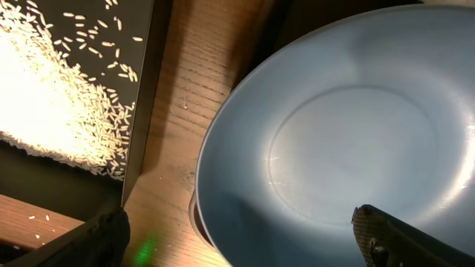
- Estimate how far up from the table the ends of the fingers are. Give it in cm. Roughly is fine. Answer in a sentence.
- I'd estimate 9 centimeters.
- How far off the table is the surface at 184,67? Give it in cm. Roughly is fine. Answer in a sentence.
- Its height is 0 centimeters.
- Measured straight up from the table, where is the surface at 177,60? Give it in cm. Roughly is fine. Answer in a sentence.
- It's 0 centimeters up.
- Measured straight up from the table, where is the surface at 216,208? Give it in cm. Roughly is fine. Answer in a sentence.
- Its height is 4 centimeters.
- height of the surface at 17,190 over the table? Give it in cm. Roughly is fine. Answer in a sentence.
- Its height is 4 centimeters.
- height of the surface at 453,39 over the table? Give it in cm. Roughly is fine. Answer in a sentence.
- It's 2 centimeters up.
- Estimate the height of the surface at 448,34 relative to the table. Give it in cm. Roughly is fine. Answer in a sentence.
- Its height is 2 centimeters.
